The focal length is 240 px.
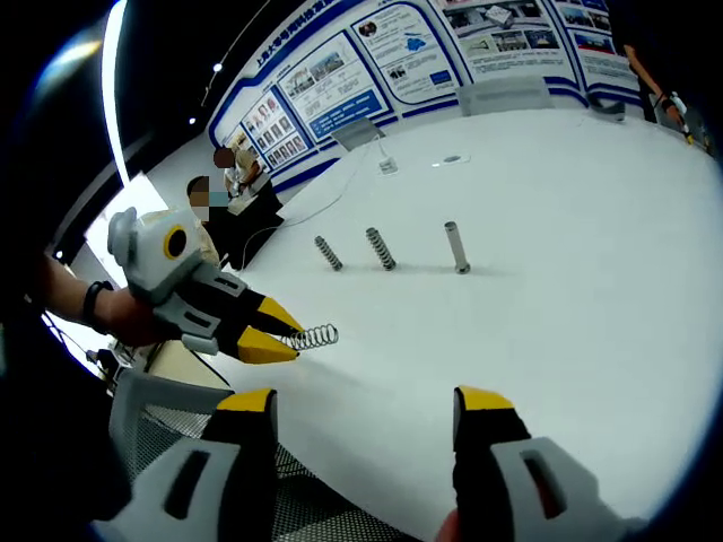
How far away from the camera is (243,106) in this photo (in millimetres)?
2493

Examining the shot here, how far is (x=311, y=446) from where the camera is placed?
16.8 centimetres

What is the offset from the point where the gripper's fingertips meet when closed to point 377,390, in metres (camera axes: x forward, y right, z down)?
(0.061, 0.006, 0.032)

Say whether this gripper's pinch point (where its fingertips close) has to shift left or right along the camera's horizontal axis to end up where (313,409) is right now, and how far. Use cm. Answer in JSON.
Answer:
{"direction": "left", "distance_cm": 5.4}

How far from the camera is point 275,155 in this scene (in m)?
3.067

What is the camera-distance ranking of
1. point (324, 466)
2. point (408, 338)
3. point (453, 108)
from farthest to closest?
point (453, 108), point (408, 338), point (324, 466)

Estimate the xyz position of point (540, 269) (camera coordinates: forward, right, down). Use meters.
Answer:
(0.187, 0.170, -0.010)

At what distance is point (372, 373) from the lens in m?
0.201

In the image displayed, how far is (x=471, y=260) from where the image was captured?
0.240 metres

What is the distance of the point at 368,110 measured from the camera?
1986 mm

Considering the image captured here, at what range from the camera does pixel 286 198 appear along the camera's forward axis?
3.778m

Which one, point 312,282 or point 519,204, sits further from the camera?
point 312,282

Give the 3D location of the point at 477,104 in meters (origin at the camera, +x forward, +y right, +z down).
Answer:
(0.728, 0.475, -0.752)

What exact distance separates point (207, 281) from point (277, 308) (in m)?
0.073

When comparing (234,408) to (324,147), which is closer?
(234,408)

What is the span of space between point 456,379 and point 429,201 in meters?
0.298

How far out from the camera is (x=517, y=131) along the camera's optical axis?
1.499 feet

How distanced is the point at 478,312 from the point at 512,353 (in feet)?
0.172

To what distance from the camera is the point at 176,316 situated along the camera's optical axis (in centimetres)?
14.4

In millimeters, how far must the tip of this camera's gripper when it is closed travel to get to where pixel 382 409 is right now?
64

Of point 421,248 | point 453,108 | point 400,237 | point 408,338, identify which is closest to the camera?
point 408,338

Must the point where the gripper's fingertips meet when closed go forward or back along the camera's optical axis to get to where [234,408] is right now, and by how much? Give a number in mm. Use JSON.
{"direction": "back", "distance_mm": 54}

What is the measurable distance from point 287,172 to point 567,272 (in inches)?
149.00

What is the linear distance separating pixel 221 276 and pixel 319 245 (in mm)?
152

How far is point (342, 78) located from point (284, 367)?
263.5 cm

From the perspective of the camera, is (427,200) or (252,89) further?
(252,89)

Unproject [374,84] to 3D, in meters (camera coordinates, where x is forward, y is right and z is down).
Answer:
(1.710, 0.080, -1.880)
